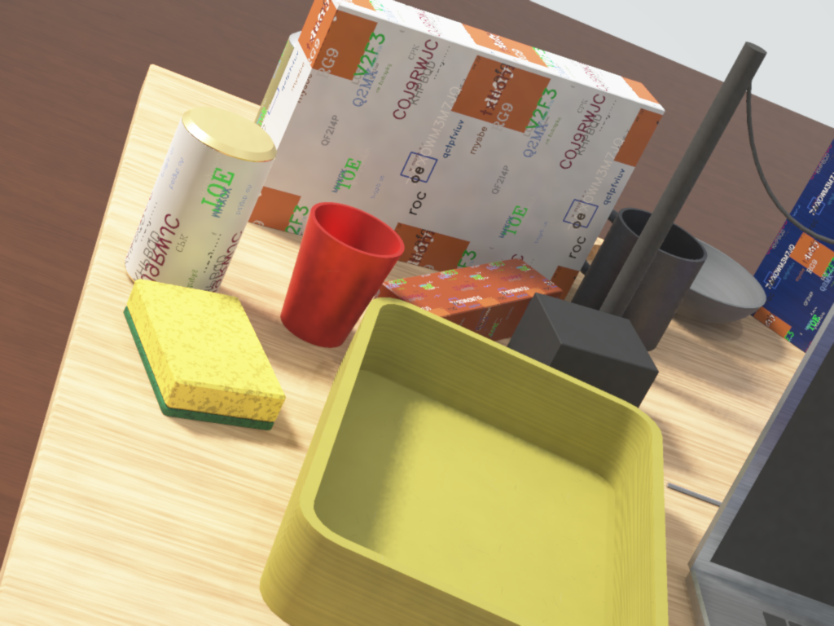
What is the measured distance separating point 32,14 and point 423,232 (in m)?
2.65

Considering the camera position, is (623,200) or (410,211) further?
(623,200)

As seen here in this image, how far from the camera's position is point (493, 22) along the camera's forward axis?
5330 millimetres

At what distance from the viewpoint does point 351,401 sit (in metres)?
1.11

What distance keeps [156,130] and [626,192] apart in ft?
10.42

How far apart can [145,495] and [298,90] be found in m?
0.41

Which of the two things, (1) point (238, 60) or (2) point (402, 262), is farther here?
(1) point (238, 60)

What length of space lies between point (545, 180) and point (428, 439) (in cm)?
30.9

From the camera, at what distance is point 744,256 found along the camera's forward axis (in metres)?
4.40

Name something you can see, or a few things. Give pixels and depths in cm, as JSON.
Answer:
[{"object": "box", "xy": [451, 138], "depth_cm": 129.6}]

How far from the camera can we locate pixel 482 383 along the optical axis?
115.5 cm

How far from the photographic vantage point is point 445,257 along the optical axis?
1.35 meters

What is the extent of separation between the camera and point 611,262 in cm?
137.1

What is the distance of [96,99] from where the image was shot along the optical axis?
351.5 cm

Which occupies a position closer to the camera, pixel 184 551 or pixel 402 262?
pixel 184 551

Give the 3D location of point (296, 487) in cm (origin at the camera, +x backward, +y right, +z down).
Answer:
(-96.6, -6.9, 10.0)

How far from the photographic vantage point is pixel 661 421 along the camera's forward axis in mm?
1296

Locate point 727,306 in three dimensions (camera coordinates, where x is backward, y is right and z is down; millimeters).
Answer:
(-1456, 268, -6)
